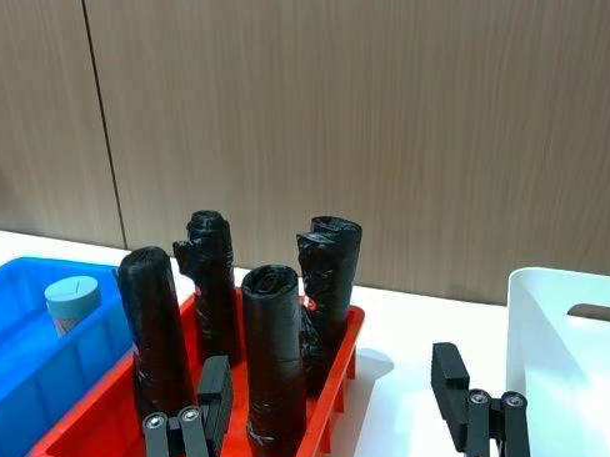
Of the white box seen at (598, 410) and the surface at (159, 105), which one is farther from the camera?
The surface at (159, 105) is more distant.
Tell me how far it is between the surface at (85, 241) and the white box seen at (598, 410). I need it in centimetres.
I'd say 72.1 cm.
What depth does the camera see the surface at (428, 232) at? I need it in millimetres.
Somewhere near 601 mm.
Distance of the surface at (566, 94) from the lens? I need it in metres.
It's 0.488 m away.
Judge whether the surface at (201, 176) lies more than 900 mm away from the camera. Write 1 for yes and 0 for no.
0
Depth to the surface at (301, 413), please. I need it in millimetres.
The depth is 387 mm.
